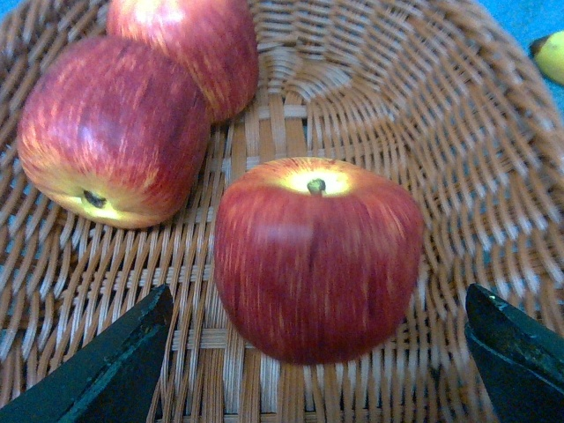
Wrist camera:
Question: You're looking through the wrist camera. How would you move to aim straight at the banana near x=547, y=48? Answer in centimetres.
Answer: 16.7 cm right / 5.0 cm up

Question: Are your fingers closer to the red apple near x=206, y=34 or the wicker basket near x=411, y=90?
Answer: the red apple

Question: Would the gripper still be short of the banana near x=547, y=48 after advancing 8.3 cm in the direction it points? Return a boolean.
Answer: true

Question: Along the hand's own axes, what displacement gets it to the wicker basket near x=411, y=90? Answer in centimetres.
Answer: 6.3 cm right / 3.4 cm up / 12.3 cm forward

